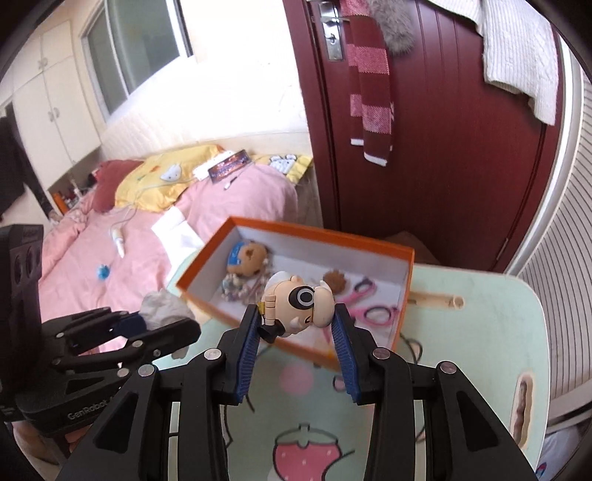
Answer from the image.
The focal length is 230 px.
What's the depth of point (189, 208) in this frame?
Its depth is about 67.1 cm.
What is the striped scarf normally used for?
Keeping the neck warm
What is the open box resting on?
It is resting on a pale green table with a strawberry picture on it.
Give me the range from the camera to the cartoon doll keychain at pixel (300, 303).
About 11.3 cm.
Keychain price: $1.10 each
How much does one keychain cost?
One keychain costs $1.10.
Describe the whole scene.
A black two-fingered gripper holds a small cartoon figure above a pale green table with an open, orange-rimmed box on it. Behind the table are a bed with pink bedding and yellow pillows, and a dark red door. A striped scarf and other fabric items hang on the door.
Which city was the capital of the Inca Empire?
Cusco
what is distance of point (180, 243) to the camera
Approximately 52.0 cm.
